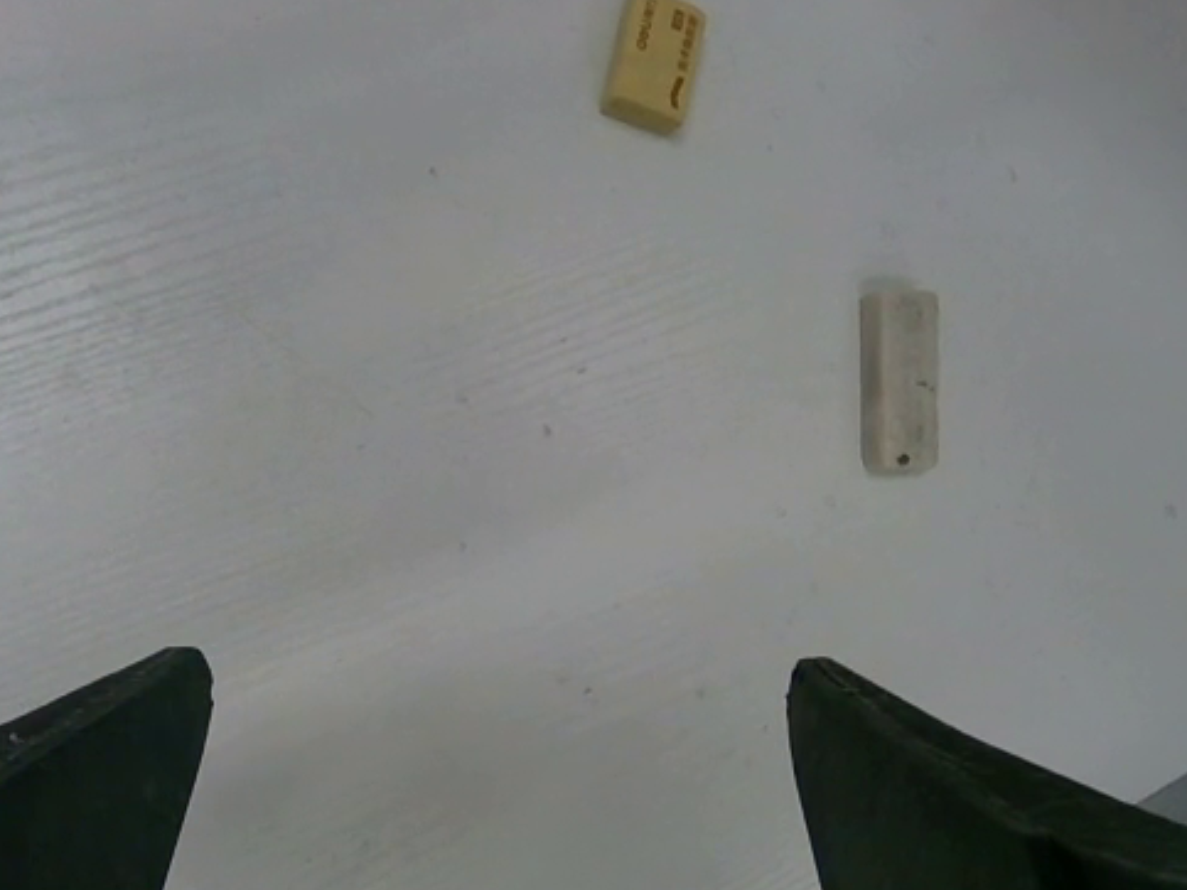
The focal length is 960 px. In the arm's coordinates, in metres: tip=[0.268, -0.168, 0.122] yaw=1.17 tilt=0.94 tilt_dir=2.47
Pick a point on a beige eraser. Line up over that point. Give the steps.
Beige eraser: pixel (654, 45)
Spot straight below the gripper: (369, 630)
Error right in the image ≈ 0.073 m
Error up in the image ≈ 0.158 m
Image right, in the arm's axes = (cos(yaw), sin(yaw)) = (cos(1.17), sin(1.17)) = (0.390, 0.921)
Image up, in the arm's axes = (-sin(yaw), cos(yaw)) = (-0.921, 0.390)
Move = error right × image right + error up × image up = 0.073 × (0.390, 0.921) + 0.158 × (-0.921, 0.390) = (-0.117, 0.129) m
Goal = tip + move = (0.268, -0.168) + (-0.117, 0.129) = (0.151, -0.039) m
Length of the move = √((-0.117)² + 0.129²) = 0.174 m
Lined up before moving (within 0.02 m)? 0.174 ≥ 0.02, so no
